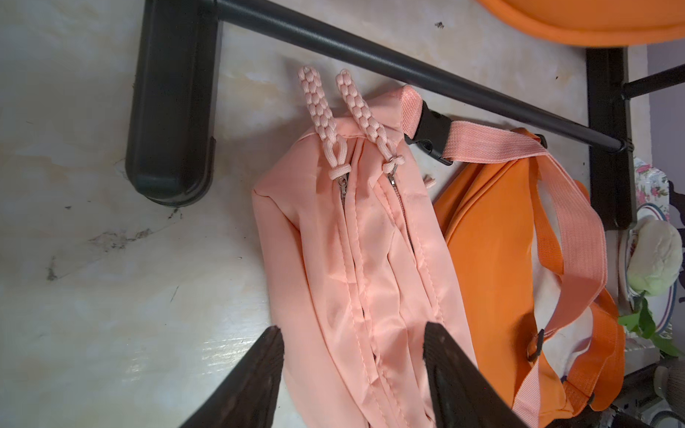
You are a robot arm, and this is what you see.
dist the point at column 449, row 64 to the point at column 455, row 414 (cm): 28.7
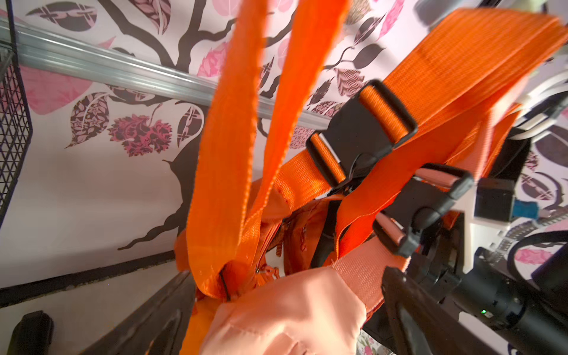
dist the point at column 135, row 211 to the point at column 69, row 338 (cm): 20.6
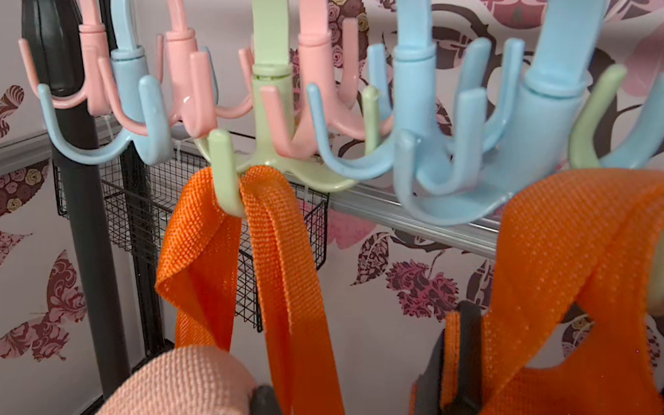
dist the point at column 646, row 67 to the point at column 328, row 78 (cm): 34.0
